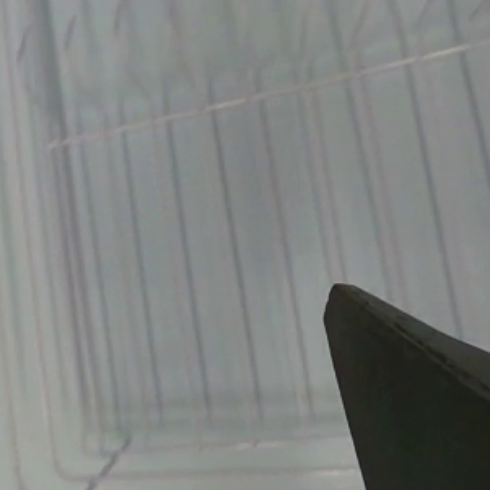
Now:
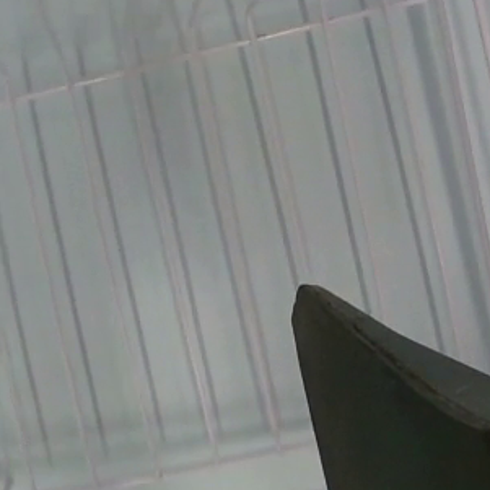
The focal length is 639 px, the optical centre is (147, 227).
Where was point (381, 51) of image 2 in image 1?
[473, 81]
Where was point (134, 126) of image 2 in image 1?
[251, 143]
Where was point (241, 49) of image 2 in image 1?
[347, 81]
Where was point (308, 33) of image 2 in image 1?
[407, 67]
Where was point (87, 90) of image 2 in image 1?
[213, 113]
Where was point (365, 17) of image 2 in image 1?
[460, 52]
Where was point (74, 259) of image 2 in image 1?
[194, 253]
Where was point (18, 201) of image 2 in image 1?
[152, 203]
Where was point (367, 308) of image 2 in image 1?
[453, 309]
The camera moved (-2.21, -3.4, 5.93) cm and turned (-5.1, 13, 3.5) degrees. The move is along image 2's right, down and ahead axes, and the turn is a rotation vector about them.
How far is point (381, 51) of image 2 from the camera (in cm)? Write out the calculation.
In image 1: (473, 81)
Lens distortion: small
With the camera's turn undone = (473, 81) rotated by (5.1, -13, -3.5) degrees = (302, 20)
Disparity in x = 302 - 381 = -79 px
Pixels from centre = 302 - 147 = 155 px
Depth = (focal length × move right - pixels from centre × move ahead) / disparity = (639 × (-2.21) - 155 × 5.93) / (-79) = (-1412.19 - 919.15) / (-79) = -2331.34 / (-79) = 29.5 cm
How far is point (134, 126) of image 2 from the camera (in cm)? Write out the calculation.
In image 1: (251, 143)
Lens distortion: small
With the camera's turn undone = (251, 143) rotated by (5.1, -13, -3.5) degrees = (98, 83)
Disparity in y = 83 - 126 = -43 px
Pixels from centre = 83 - 227 = -144 px
Depth = (focal length × move down - pixels from centre × move ahead) / disparity = (639 × (-3.4) - (-144) × 5.93) / (-43) = (-2172.6 - (-853.92)) / (-43) = -1318.68 / (-43) = 30.7 cm
